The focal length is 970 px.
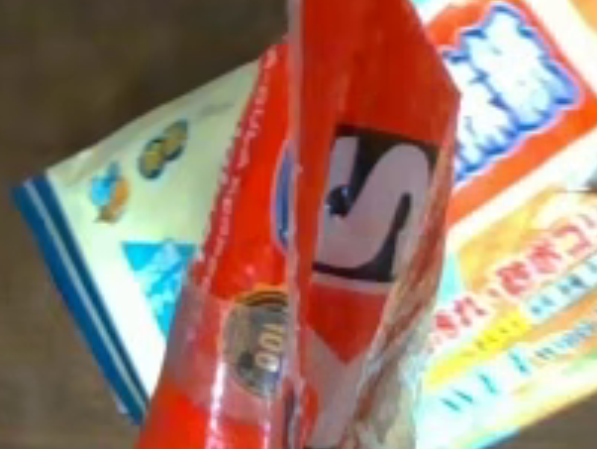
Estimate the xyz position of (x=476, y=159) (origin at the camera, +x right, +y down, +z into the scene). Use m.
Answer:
(0.039, -0.014, 0.212)

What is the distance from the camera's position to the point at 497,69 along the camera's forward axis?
209 millimetres

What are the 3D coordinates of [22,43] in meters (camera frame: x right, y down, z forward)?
(-0.096, -0.063, 0.332)

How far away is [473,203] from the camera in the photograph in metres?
0.21

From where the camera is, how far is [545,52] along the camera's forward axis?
20.5 centimetres

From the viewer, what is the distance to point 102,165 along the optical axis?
10.21 inches

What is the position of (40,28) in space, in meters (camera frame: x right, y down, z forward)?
(-0.089, -0.068, 0.329)

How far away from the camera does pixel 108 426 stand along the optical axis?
298 mm

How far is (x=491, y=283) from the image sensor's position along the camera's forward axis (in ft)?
0.70

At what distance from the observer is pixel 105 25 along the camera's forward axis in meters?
0.32

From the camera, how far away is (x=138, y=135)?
0.845ft

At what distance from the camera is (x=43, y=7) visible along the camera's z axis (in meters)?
0.33
